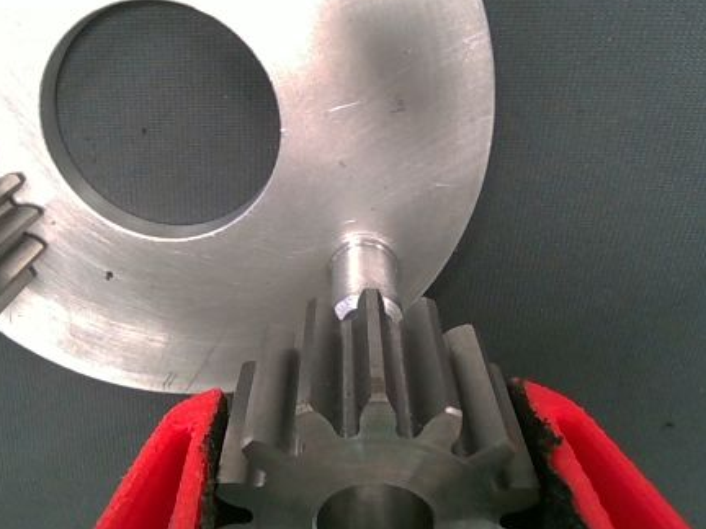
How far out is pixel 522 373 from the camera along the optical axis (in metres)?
0.162

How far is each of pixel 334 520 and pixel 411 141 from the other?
7.6cm

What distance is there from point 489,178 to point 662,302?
54 mm

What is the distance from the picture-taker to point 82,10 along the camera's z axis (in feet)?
0.388

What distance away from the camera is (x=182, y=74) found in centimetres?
13.0

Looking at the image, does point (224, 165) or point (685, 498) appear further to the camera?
point (685, 498)

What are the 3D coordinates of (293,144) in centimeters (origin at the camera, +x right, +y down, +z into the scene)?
(-1.2, -2.5, 13.0)

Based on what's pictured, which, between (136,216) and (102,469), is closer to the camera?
(136,216)

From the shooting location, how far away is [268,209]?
136mm

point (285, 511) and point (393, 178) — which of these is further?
point (393, 178)

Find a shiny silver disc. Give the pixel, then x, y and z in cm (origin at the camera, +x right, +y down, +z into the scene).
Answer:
(355, 66), at (0.0, -3.9, 12.3)

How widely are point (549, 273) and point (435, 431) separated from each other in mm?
86

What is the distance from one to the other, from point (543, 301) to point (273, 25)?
88mm

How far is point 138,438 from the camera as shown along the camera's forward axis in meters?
0.171

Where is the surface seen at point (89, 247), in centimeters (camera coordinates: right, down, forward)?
(-6.0, -0.4, 13.9)

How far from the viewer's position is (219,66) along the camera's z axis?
5.09 inches

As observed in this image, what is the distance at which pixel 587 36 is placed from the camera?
12.8 centimetres

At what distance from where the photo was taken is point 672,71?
0.431 ft
